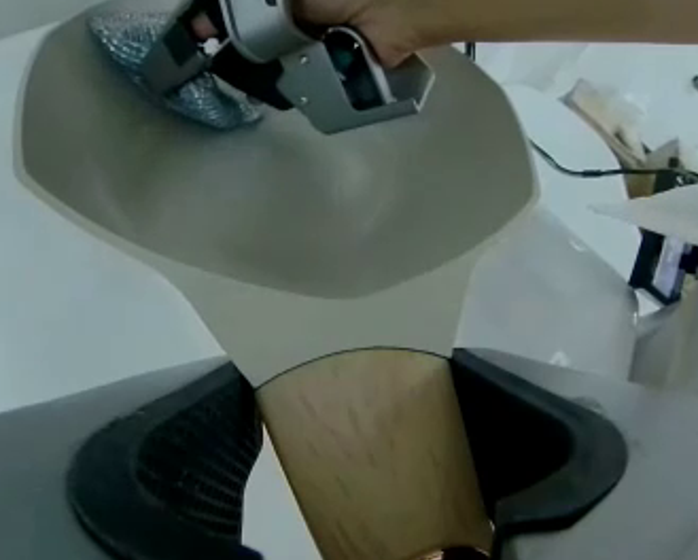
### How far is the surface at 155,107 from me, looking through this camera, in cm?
approximately 18.2 centimeters

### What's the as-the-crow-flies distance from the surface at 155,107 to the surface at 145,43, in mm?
approximately 46 millimeters

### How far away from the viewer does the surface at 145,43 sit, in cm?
approximately 15.6 centimeters

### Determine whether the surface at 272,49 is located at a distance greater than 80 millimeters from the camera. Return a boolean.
true

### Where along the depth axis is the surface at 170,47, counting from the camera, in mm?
approximately 129 millimeters

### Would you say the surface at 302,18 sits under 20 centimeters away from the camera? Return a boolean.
true

